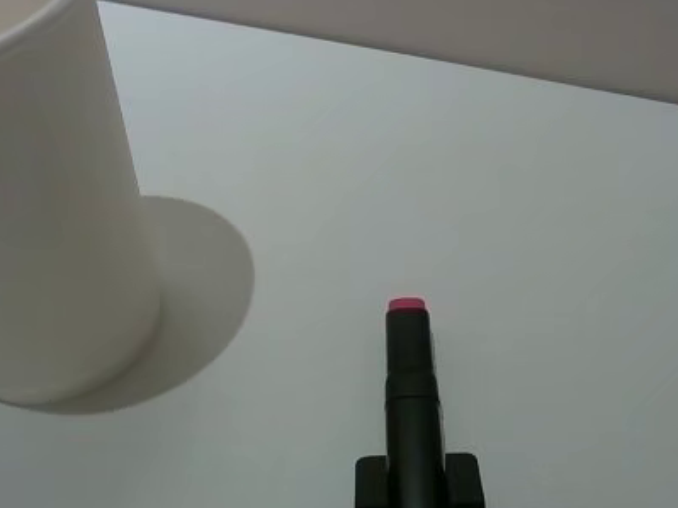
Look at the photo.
Looking through the camera, the spot at (x=339, y=90) is about 12.4 inches away.
Of the spot at (x=631, y=308) and the spot at (x=519, y=51), the more remote from the camera is the spot at (x=519, y=51).
The spot at (x=242, y=269) is at a depth of 9.5 inches.
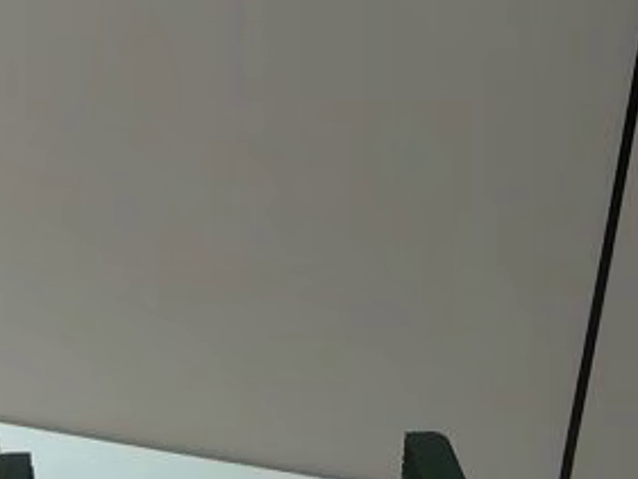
Looking through the camera, the spot at (x=607, y=191) is about 14.2 inches away.
The spot at (x=228, y=182) is at a depth of 15.0 inches.
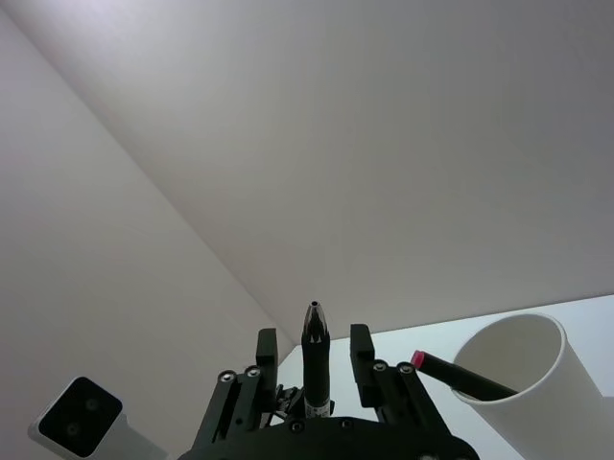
Looking through the camera, the spot at (x=261, y=42) is about 18.4 inches away.
The spot at (x=77, y=208) is at a depth of 28.0 inches.
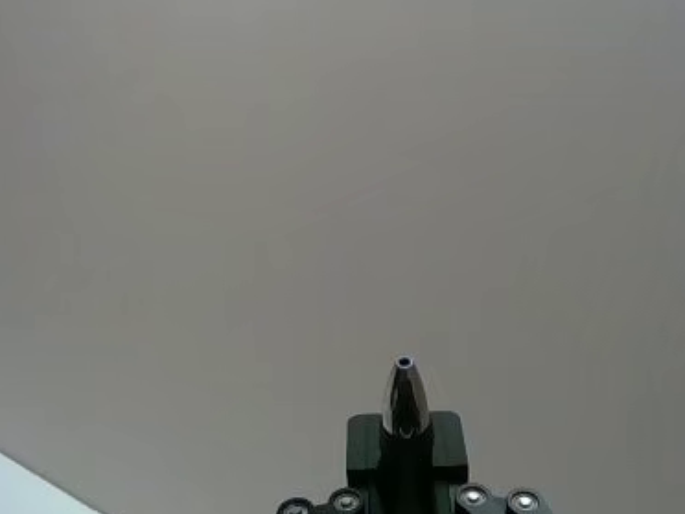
Looking through the camera, the spot at (x=185, y=258) is about 20.9 inches away.
The spot at (x=391, y=146) is at a depth of 17.1 inches.
